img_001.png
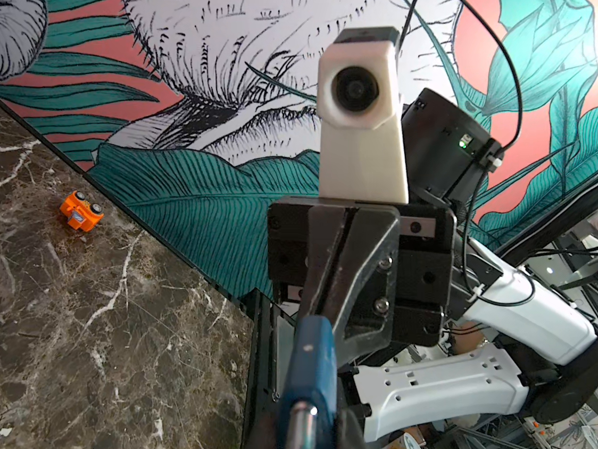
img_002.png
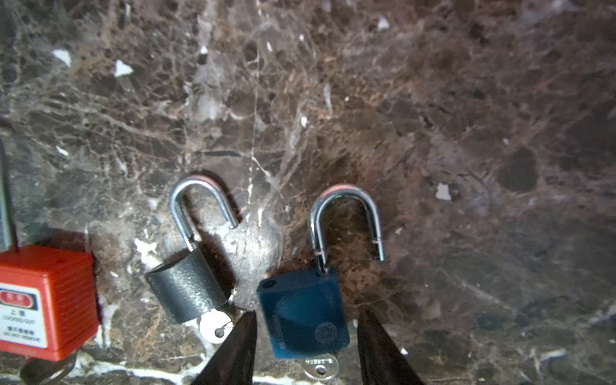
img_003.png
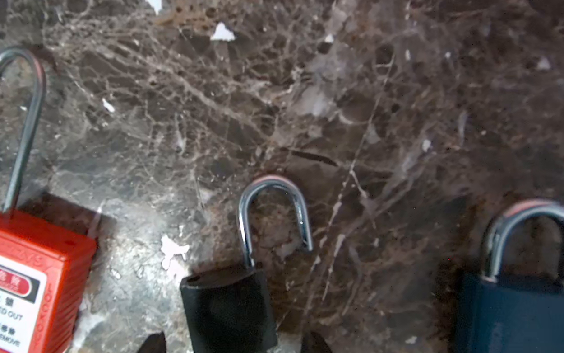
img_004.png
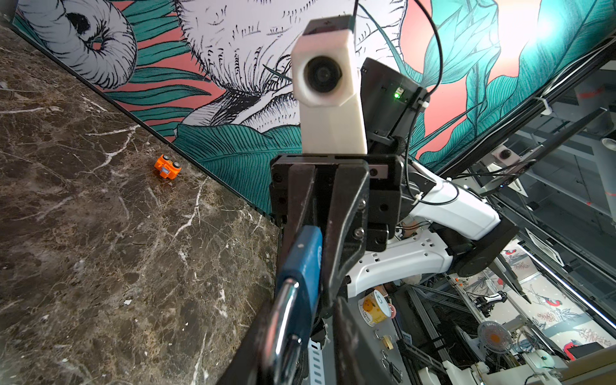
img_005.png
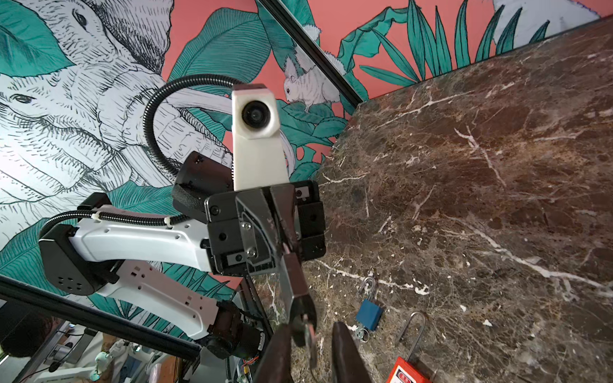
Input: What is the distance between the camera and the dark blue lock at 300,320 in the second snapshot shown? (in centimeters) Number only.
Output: 9.4
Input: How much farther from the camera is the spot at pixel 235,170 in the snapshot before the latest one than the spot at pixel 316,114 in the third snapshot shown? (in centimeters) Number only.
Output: 51.6
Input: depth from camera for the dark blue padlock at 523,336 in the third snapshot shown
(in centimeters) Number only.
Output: 11.4
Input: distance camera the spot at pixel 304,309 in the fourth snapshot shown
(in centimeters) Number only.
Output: 8.5
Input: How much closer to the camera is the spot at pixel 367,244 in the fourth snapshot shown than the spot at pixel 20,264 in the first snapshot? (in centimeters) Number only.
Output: 19.5
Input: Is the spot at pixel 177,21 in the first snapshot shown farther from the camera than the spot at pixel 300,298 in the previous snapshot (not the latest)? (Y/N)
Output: Y.
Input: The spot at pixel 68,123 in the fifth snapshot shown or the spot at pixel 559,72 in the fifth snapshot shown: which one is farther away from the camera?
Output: spot at pixel 68,123 in the fifth snapshot shown
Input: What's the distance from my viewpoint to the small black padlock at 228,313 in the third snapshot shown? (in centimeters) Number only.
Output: 10.5
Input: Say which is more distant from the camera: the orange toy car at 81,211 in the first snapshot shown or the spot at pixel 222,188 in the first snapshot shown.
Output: spot at pixel 222,188 in the first snapshot shown
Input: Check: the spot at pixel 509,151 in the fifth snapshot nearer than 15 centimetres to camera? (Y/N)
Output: N.
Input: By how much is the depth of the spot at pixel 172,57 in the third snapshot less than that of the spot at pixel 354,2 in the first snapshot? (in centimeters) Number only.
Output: 41.0
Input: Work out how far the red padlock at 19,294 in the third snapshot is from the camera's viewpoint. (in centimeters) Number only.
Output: 9.1
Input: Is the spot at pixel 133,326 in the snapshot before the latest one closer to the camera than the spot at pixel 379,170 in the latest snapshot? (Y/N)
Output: Y.
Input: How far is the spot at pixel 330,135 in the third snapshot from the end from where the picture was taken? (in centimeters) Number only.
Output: 11.6
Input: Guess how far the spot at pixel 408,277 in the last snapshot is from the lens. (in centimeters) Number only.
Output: 36.7
